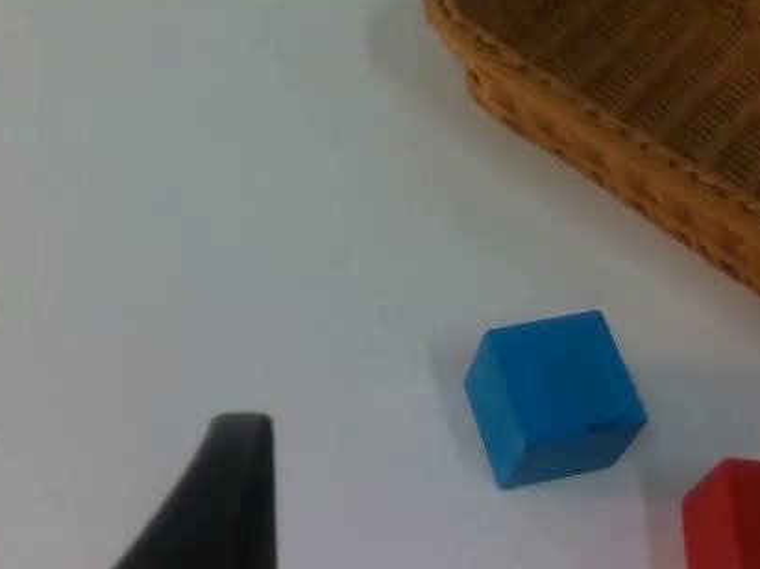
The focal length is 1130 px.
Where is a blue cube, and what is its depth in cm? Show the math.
Position in the image: (551, 396)
Endpoints: (529, 321), (579, 472)
Span in pixels = sqrt((579 - 529)^2 + (472 - 321)^2) = 159 px
Actual span: about 6.3 cm
Depth = focal length * actual span / span in pixels = 1130 * 6.3 / 159 = 44.8 cm
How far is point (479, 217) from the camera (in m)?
0.536
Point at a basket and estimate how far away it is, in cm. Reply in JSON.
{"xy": [672, 28], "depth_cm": 60.4}
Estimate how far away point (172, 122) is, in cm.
55.5
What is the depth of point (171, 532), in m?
0.087
